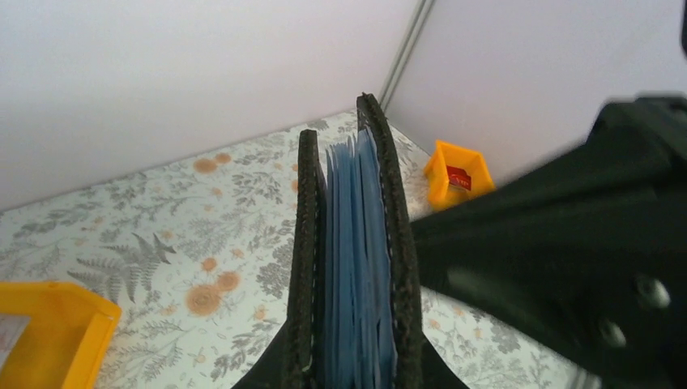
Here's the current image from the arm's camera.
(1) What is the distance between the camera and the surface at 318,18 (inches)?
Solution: 25.2 in
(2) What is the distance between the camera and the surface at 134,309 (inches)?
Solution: 17.3 in
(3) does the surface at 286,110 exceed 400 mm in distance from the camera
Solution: yes
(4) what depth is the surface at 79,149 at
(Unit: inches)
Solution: 19.5 in
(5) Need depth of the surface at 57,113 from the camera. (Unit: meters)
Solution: 0.443 m
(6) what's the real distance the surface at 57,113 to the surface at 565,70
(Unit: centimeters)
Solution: 86.5 cm
